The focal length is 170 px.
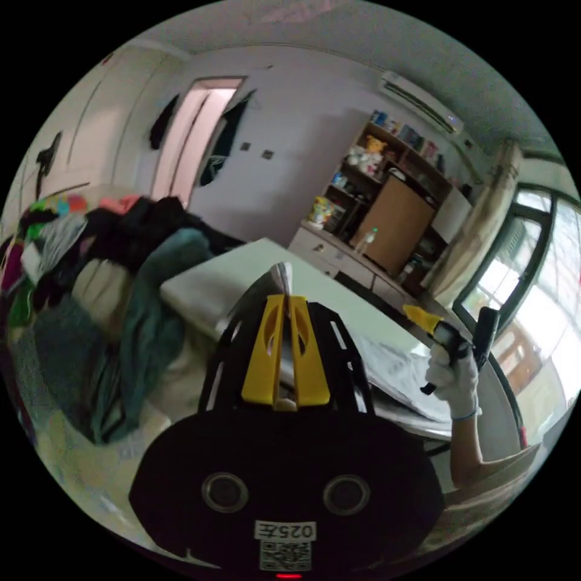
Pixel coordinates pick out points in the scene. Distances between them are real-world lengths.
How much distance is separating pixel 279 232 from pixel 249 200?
1.556ft

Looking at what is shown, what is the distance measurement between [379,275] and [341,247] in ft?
1.24

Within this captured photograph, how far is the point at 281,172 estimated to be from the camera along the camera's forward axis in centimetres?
137.3

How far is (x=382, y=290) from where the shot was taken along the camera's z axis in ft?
4.21

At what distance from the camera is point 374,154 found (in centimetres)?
102.3

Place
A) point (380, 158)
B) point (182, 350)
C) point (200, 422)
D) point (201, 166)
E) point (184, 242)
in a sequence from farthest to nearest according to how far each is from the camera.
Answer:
1. point (201, 166)
2. point (380, 158)
3. point (184, 242)
4. point (182, 350)
5. point (200, 422)

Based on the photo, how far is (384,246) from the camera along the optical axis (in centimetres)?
126.5

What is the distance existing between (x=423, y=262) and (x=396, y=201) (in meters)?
0.58

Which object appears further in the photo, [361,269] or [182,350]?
[361,269]

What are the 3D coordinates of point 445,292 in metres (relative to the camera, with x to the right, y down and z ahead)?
(1.158, -0.027, 0.977)

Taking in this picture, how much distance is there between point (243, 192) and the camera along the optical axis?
1546 mm

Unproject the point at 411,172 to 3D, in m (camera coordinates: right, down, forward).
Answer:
(1.029, -1.063, 1.007)

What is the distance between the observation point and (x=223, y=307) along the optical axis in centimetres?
26.6

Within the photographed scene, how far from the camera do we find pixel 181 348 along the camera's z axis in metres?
0.33

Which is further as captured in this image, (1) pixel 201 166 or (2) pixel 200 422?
(1) pixel 201 166

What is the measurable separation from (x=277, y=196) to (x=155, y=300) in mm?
1552

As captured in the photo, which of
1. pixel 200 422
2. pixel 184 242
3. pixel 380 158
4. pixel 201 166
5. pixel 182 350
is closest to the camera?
pixel 200 422

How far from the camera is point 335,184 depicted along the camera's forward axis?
124.9cm

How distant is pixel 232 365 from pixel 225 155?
2.10 metres

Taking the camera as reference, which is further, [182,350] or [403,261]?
[403,261]

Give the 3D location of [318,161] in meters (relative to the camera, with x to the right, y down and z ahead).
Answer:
(0.239, -1.233, 1.252)

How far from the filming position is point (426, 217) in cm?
109.3

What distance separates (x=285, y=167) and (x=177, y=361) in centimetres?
172.7
